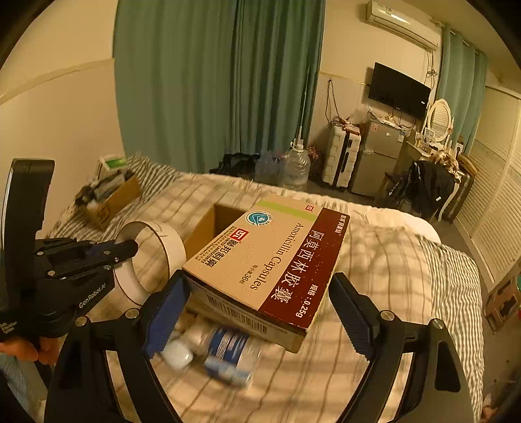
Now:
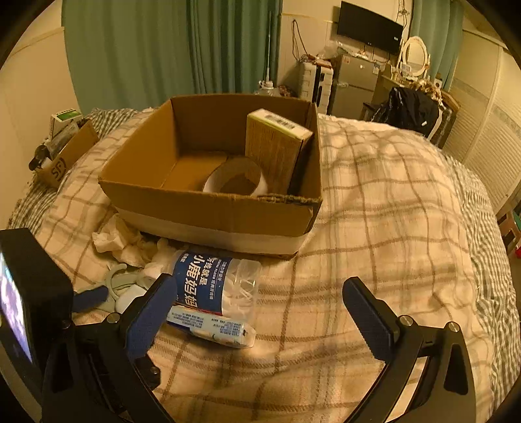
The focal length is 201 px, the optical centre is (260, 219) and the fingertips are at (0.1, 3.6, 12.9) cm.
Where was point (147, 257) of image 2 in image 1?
[187, 324]
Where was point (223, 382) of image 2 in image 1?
[226, 408]
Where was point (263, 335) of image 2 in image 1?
[257, 383]
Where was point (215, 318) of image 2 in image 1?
[234, 368]
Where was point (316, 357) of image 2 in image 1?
[284, 403]
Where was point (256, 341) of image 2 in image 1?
[252, 386]
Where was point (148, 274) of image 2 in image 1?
[191, 338]
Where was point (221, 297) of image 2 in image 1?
[239, 359]
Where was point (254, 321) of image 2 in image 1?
[254, 374]
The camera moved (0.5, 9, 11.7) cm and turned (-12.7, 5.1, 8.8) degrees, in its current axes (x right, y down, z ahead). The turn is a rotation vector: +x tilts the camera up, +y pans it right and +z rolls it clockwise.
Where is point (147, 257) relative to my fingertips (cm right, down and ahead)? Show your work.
Match in image 1: (187, 324)
Lens distortion: too large to triangulate
Depth ≈ 21.8 cm
Right of the camera ≈ -14.0 cm
Down from the camera ≈ 4.8 cm
From the fingertips = (right, down, depth) - fingertips = (-14.0, 4.8, 21.8) - (0.1, 3.6, 12.9) = (-14.1, 1.2, 8.9) cm
Is that point where the fingertips would close? no
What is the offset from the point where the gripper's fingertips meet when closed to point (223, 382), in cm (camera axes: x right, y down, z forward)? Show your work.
Match in image 1: (226, 408)
Lens distortion: too large to triangulate
Depth ≈ 13.4 cm
Right of the camera ≈ -3.4 cm
Down from the camera ≈ 14.8 cm
From the fingertips = (right, down, depth) - fingertips = (-3.4, 14.8, 13.4) - (0.1, 3.6, 12.9) = (-3.5, 11.2, 0.5) cm
Is that point where the fingertips would close? no
